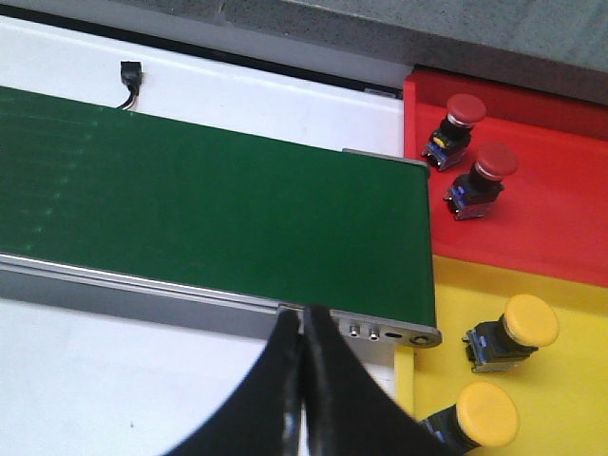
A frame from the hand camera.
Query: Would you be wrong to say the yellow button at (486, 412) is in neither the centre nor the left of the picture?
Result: no
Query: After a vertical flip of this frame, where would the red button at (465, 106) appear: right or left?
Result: right
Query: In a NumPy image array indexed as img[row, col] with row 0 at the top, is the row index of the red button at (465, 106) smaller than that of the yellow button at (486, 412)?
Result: yes
